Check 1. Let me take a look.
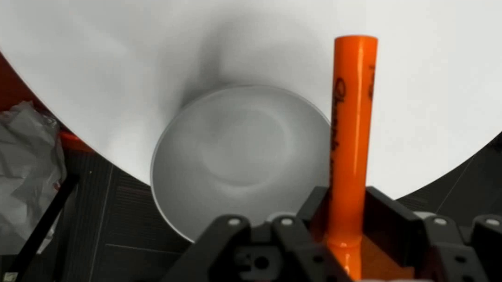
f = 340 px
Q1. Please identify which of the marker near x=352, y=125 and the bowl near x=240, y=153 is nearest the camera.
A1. marker

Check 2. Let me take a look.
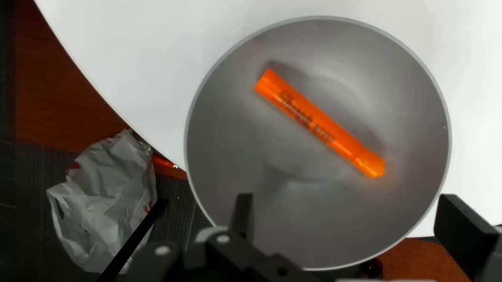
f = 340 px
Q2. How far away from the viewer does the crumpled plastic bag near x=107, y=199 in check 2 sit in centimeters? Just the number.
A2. 87

